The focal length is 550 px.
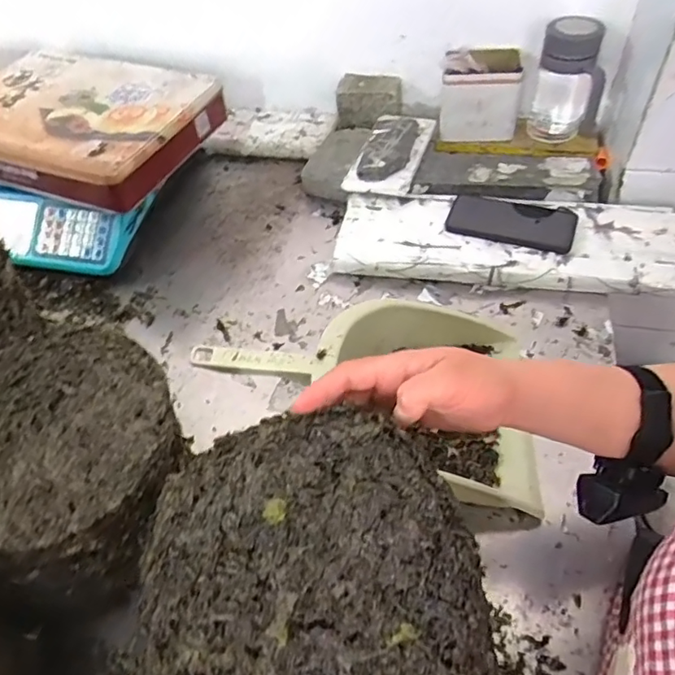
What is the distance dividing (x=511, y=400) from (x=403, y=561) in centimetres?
12.3

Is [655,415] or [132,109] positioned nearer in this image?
[655,415]

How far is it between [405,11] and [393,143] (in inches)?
7.13

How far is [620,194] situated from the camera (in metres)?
0.83

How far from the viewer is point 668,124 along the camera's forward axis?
731 millimetres

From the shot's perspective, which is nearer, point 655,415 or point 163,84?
point 655,415

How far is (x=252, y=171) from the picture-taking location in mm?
1012

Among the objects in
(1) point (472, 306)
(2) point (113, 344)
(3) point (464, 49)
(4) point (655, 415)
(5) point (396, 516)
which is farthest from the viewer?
(3) point (464, 49)

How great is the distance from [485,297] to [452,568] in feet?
1.62

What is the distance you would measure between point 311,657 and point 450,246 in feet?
1.92

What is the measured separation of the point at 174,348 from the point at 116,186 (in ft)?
0.73

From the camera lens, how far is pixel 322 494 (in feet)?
1.13

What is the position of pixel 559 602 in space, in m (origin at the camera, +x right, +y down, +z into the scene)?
(0.193, 0.229, 0.486)

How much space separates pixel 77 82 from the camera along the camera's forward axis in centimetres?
88.6

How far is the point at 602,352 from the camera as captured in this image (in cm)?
66.5

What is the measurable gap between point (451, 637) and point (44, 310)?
72.3 cm

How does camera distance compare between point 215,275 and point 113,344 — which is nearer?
point 113,344

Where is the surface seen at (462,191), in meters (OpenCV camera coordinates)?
(0.190, -0.222, 0.843)

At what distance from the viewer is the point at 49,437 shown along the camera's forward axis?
1.400ft

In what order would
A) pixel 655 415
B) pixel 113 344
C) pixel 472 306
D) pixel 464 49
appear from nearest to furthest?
pixel 655 415
pixel 113 344
pixel 472 306
pixel 464 49

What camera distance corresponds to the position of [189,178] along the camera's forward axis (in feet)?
3.45

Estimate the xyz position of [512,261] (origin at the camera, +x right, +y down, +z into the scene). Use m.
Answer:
(0.232, -0.101, 0.738)

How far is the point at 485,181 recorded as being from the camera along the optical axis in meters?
0.84
